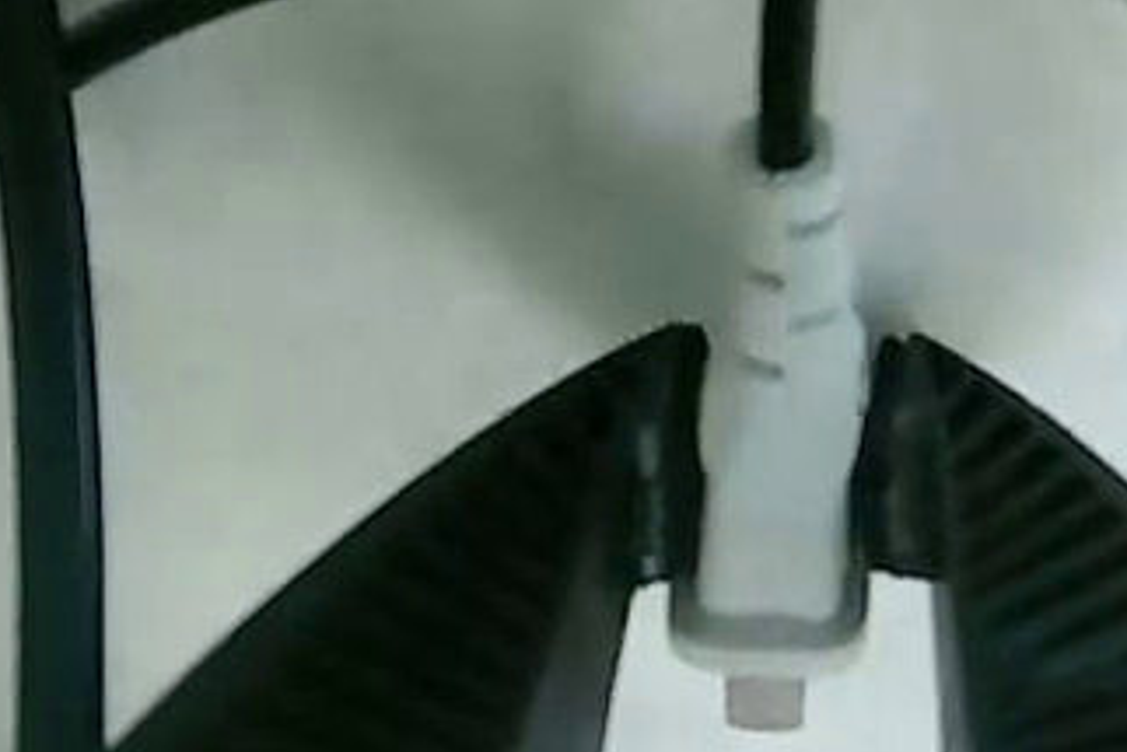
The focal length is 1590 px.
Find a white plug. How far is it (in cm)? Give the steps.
Location: (771, 613)
Edges: (703, 417), (859, 437)
Apparent size = √((859 - 703)² + (437 - 417)²) = 157 px
Real size ≈ 1.1 cm
Depth = focal length × real size / apparent size = 1590 × 1.1 / 157 = 11.1 cm
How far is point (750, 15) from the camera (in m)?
0.11
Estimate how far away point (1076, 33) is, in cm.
11.1
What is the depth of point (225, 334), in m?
0.13
